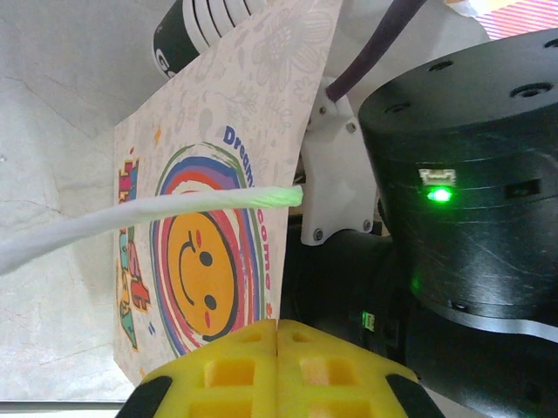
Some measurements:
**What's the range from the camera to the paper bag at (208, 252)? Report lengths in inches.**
~5.6 inches

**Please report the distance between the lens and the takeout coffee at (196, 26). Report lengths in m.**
~0.232 metres

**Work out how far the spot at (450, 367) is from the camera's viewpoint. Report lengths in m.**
~0.114 metres

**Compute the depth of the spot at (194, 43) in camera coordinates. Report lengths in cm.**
~24.5 centimetres

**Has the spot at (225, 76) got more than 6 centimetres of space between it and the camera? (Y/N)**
Y

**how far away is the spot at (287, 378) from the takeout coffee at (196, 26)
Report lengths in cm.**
~23.7 centimetres

